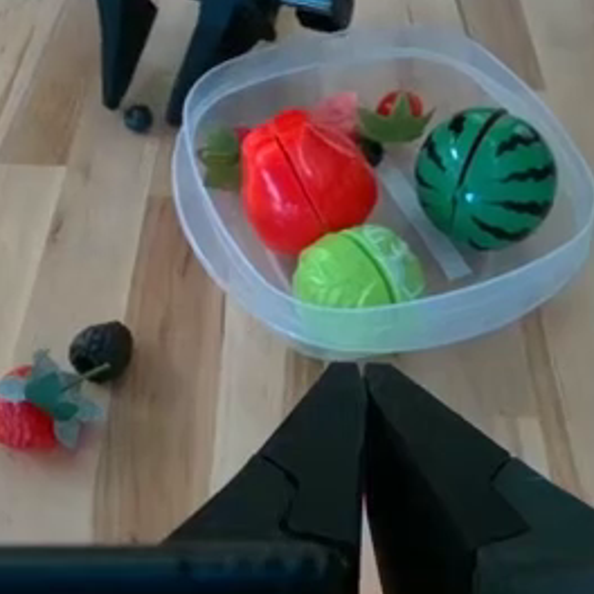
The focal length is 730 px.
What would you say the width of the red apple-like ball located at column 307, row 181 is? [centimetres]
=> I'd put it at 5.5 centimetres.
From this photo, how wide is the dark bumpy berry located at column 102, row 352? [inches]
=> About 1.0 inches across.
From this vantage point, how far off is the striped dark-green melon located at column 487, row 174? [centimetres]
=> Around 30.1 centimetres.
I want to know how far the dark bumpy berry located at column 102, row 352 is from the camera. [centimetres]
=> Approximately 29.3 centimetres.
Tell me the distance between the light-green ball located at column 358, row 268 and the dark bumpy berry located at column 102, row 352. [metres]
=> I'd say 0.108 metres.
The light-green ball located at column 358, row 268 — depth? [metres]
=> Around 0.285 metres.
